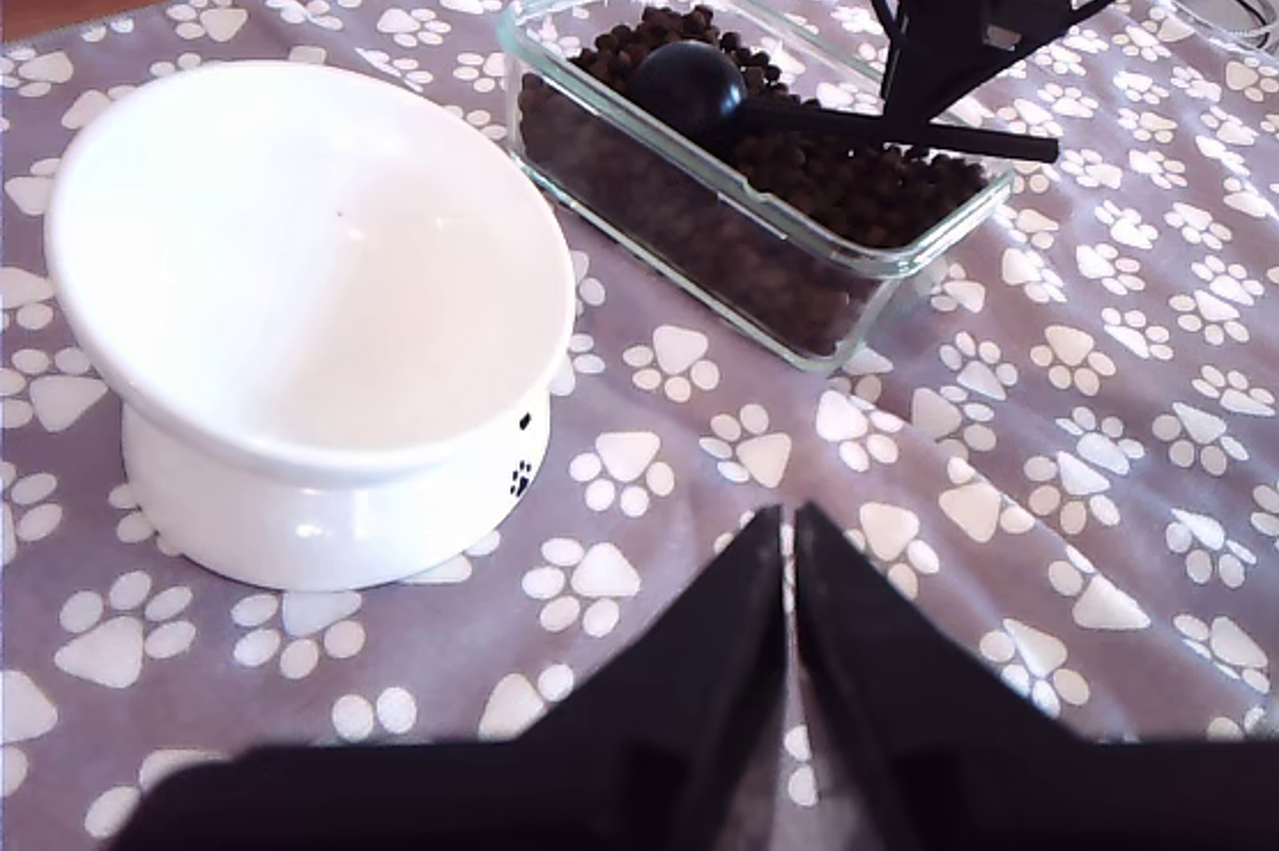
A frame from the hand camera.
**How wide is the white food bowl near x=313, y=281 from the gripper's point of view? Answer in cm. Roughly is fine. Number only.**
13

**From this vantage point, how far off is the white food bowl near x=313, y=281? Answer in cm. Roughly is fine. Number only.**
30

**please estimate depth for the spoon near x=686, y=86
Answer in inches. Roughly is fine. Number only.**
15

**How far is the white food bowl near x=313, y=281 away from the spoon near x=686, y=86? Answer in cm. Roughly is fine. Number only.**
15

